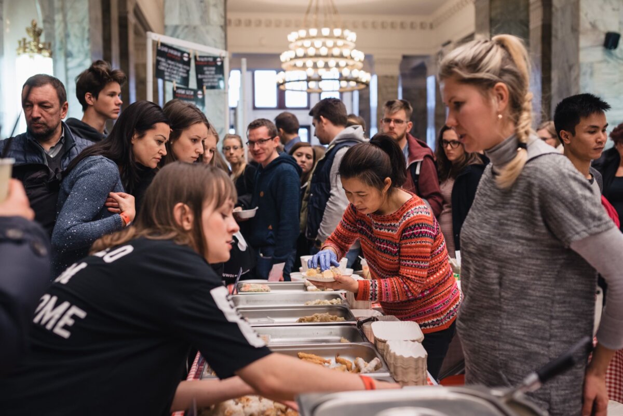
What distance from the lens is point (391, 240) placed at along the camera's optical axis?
2.19 m

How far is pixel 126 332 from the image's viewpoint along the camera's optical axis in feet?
3.94

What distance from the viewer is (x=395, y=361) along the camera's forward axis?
1730mm

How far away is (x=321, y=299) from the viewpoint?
2.77m

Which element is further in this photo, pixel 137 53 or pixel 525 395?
pixel 137 53

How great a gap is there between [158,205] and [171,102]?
5.55 ft

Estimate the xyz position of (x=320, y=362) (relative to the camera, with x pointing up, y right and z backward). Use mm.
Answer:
(-512, 28, -1865)

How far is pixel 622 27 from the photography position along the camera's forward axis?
638 centimetres

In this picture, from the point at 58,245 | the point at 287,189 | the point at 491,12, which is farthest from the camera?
the point at 491,12

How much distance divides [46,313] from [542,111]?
1.54 m

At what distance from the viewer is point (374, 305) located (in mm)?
2730

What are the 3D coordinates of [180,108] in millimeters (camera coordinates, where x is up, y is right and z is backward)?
(507, -664, -2865)

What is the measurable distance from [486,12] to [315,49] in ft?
9.31

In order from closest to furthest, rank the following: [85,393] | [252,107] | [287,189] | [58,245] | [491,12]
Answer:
[85,393] → [58,245] → [287,189] → [491,12] → [252,107]

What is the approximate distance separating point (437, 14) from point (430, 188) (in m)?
10.9

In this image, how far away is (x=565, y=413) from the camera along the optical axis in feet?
4.33

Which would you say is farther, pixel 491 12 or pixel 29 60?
pixel 491 12

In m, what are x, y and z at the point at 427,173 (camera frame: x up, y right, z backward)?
(0.26, 0.88, -4.31)

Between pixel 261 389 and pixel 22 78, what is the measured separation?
4218mm

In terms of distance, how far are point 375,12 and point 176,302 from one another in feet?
46.1

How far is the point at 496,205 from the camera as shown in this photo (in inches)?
53.9

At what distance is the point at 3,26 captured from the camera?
4195 mm

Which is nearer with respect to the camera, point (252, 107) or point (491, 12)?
point (491, 12)
